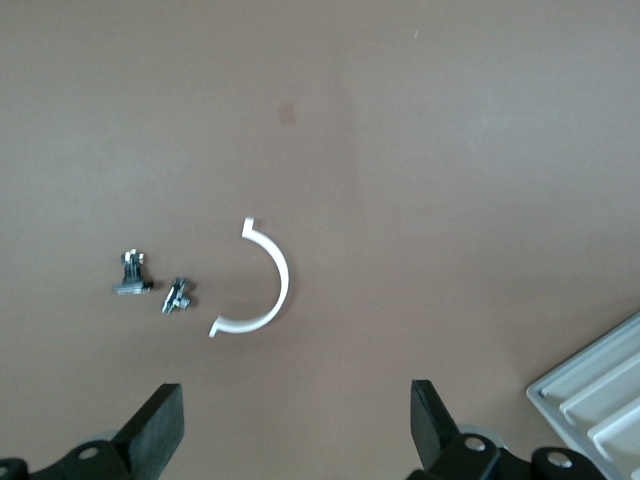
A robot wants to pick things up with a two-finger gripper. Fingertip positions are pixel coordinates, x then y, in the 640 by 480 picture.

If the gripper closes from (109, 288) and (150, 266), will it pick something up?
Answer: Yes

